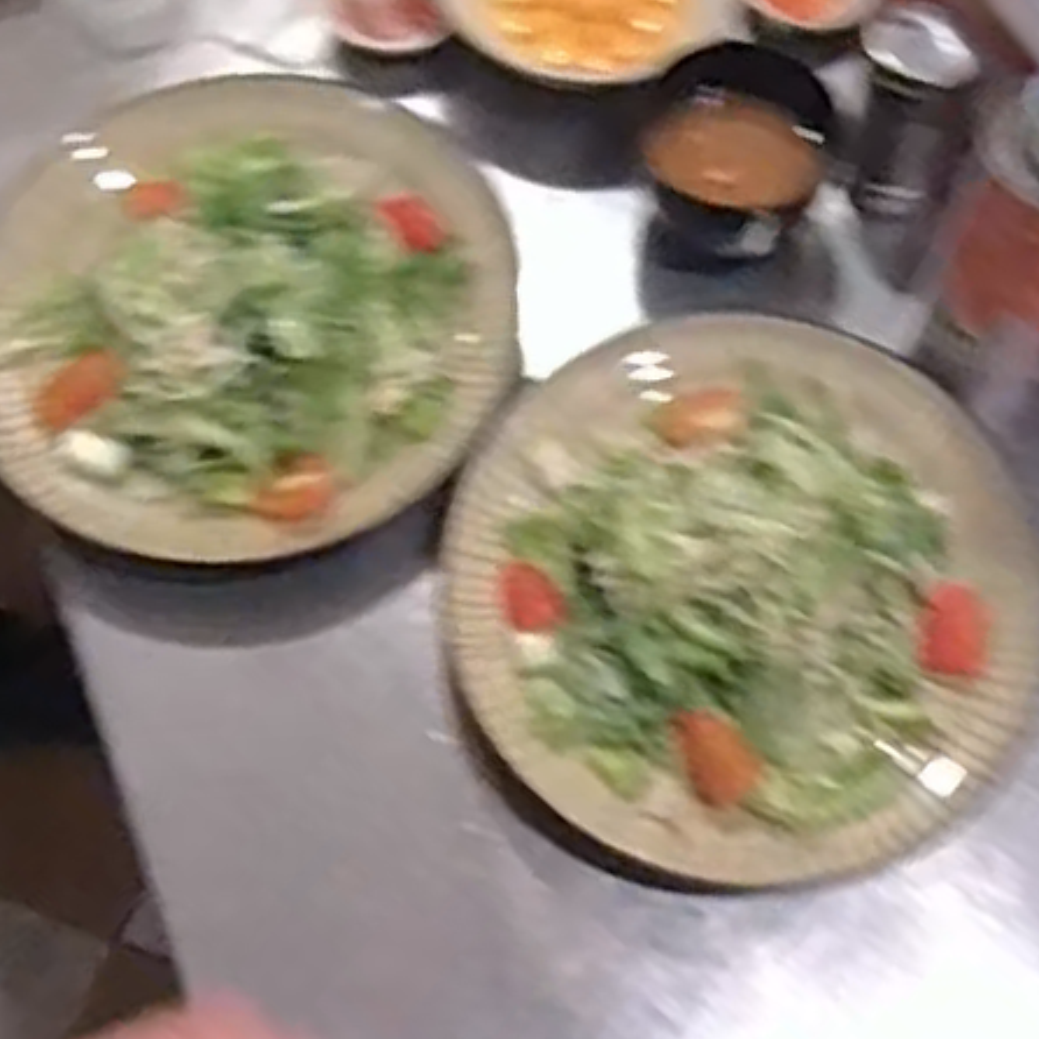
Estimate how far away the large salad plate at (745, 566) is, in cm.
57.7
